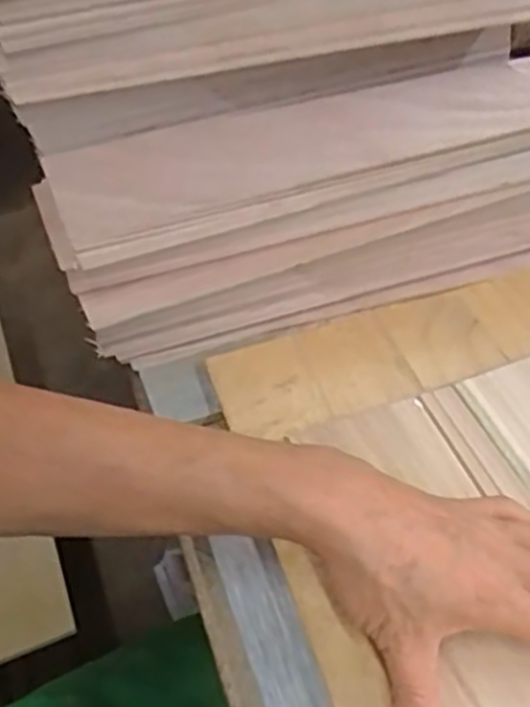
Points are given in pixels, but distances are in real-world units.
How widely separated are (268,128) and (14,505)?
12.21 inches

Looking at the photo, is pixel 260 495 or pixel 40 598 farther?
pixel 40 598

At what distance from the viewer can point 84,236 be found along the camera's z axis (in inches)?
17.97

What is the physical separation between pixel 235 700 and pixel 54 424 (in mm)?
162

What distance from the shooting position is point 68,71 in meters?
0.477

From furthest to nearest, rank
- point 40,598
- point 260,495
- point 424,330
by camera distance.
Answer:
point 40,598
point 424,330
point 260,495

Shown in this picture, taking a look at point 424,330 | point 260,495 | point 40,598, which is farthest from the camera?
point 40,598

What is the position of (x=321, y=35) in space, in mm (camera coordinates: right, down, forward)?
(40, -213, 526)

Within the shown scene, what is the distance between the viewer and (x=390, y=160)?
1.627ft

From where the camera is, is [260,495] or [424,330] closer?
[260,495]

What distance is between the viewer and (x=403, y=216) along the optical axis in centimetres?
52.6

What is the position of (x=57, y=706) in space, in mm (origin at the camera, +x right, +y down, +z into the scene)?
(-125, 218, 480)

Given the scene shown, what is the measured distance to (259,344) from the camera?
1.757ft

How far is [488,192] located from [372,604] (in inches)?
12.82

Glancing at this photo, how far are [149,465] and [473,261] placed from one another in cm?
33.4

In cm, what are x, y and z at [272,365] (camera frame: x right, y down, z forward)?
(0.7, 0.9, 51.9)

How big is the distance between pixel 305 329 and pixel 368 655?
253 mm

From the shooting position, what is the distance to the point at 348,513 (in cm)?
32.8

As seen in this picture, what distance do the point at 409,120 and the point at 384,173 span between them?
0.055m

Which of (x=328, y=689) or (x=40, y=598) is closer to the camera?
(x=328, y=689)

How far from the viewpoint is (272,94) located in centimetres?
56.5

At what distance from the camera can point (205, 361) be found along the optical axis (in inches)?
20.68

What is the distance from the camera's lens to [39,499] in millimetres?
341
